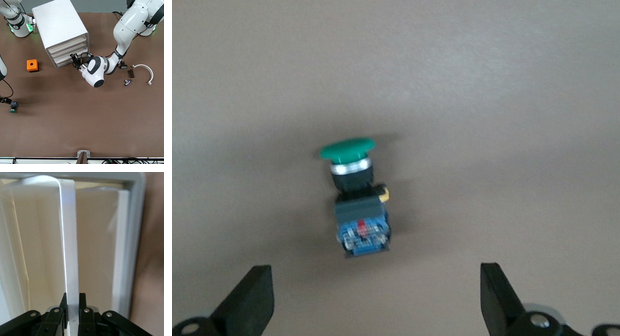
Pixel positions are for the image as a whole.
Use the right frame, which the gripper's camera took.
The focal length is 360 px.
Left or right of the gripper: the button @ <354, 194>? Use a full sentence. Relative to the gripper, the button @ <354, 194> is on the left.
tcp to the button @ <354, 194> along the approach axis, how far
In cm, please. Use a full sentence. Projected onto the approach axis, the distance from the fingertips to the button @ <354, 194> comes to 8.7 cm.
